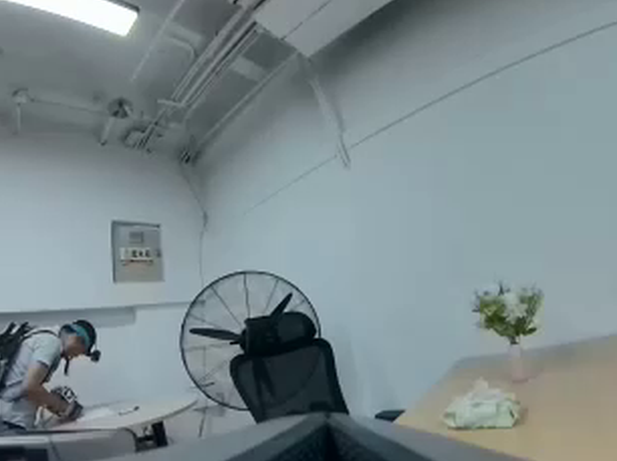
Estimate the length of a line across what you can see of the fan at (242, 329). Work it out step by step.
True size: about 74.2 cm
Endpoints: (194, 381), (288, 281)
Size in the image = sqrt((288 - 194)^2 + (381 - 281)^2) = 137 px
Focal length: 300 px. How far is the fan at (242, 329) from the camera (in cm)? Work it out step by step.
Distance = focal length * true size / size in the image = 300 * 74.2 / 137 = 162.5 cm
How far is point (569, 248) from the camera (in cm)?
115.6
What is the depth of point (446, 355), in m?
1.50
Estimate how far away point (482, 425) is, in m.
0.64
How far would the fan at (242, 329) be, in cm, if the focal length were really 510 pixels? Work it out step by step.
Distance = focal length * true size / size in the image = 510 * 74.2 / 137 = 276.2 cm
